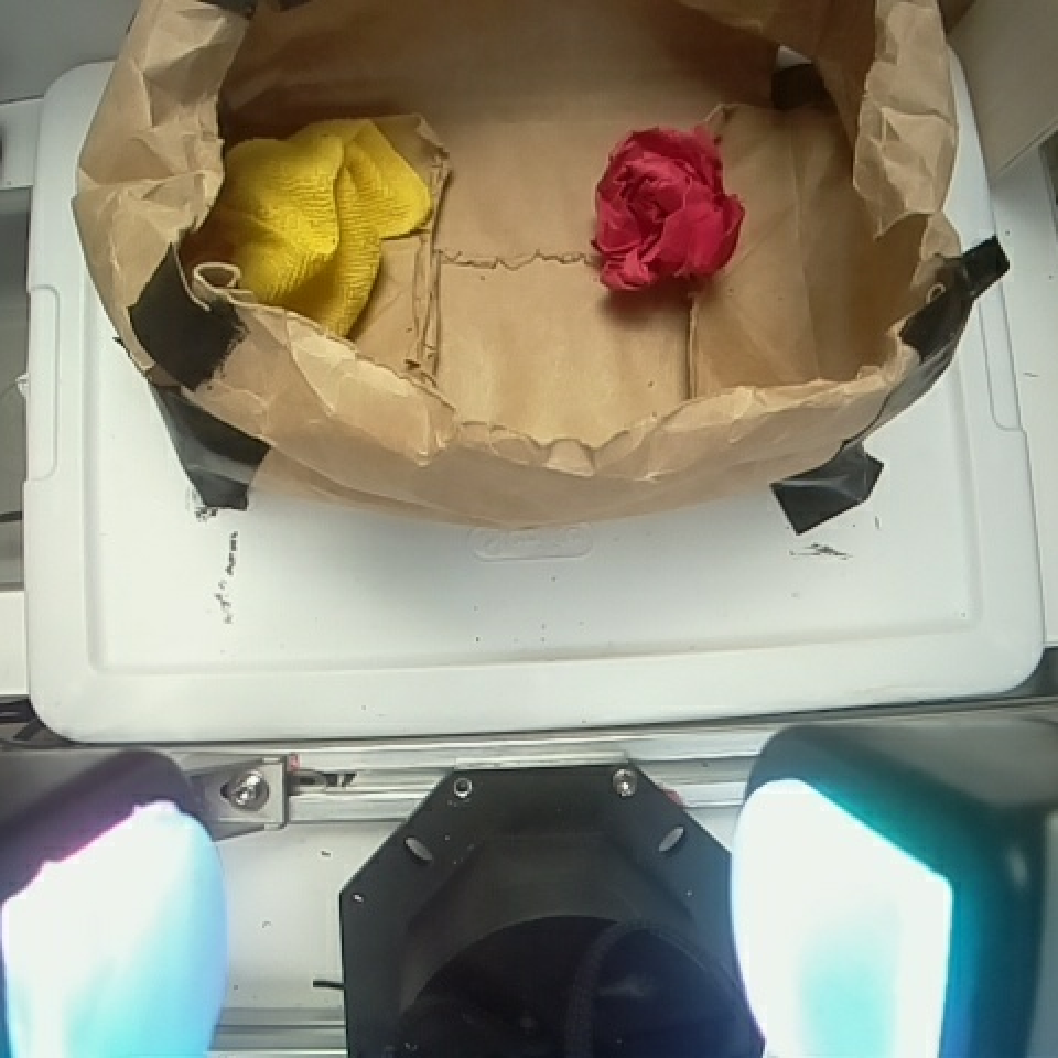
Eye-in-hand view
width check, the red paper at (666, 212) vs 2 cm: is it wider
Yes.
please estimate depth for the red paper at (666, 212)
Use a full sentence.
From the lens, the red paper at (666, 212) is about 25.7 cm away.
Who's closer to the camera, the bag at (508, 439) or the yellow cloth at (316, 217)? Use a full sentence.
The nearer to the camera, of the bag at (508, 439) and the yellow cloth at (316, 217), is the bag.
